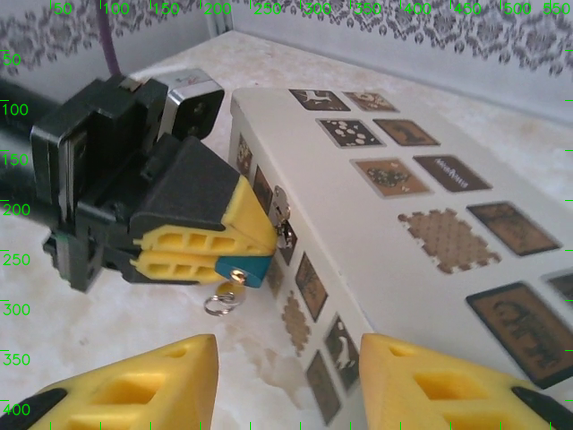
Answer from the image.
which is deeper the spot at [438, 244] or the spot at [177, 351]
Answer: Farther: the spot at [438, 244]
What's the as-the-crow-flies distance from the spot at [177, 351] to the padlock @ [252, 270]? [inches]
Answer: Roughly 3.6 inches.
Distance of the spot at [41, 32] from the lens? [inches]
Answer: Maybe 20.8 inches.
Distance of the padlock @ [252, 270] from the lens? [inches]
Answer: Roughly 6.8 inches from the viewpoint.
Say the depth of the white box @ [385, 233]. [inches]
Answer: The camera is 6.5 inches from the white box @ [385, 233].
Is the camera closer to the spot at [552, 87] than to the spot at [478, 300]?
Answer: Nope.
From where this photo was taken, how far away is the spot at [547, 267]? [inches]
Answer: Somewhere near 6.3 inches.
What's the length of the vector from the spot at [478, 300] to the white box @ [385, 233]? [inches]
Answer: About 1.9 inches apart.
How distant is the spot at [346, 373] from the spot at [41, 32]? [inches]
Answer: I'd say 25.5 inches.
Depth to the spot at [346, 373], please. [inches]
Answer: Maybe 6.0 inches.
